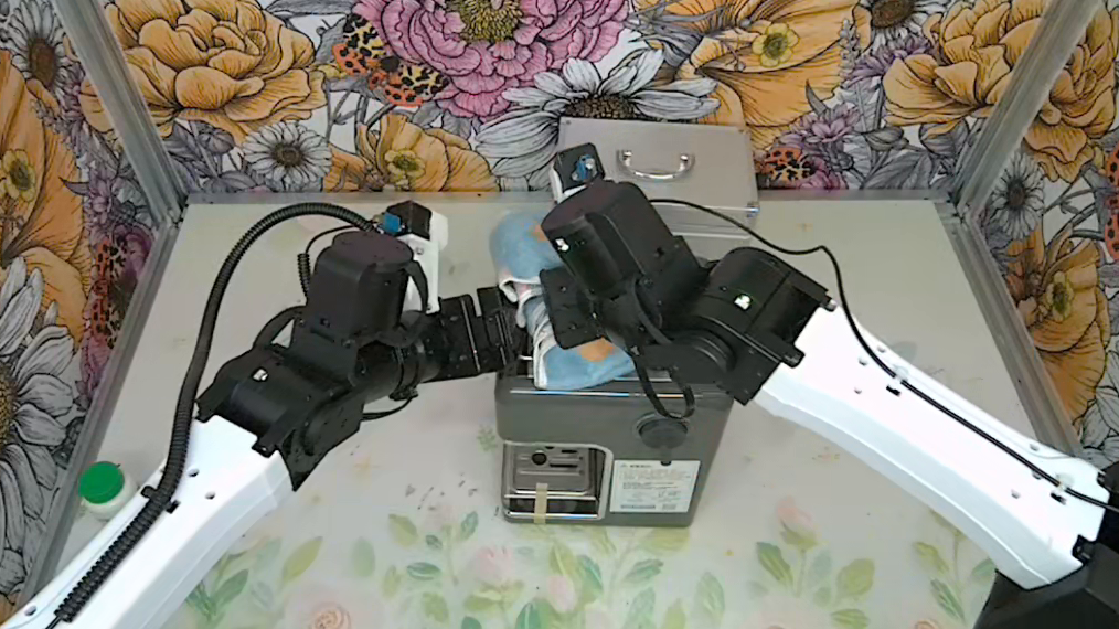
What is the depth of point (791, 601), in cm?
87.3
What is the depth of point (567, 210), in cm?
54.7
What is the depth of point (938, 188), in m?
1.279
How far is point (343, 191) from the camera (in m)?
1.276
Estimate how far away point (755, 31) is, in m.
1.070
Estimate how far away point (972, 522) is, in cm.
46.2
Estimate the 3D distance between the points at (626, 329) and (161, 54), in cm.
83.3
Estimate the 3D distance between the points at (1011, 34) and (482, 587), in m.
0.939
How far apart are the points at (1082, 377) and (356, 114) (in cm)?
99.3
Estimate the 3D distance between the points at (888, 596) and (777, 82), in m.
0.644
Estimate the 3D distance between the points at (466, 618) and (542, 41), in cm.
69.0
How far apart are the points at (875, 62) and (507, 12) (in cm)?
48.7
